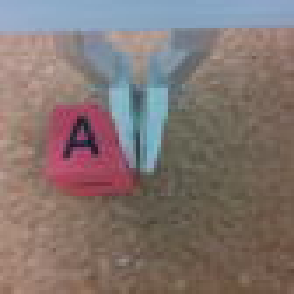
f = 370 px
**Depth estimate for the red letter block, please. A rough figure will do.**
It's roughly 160 millimetres from the lens.

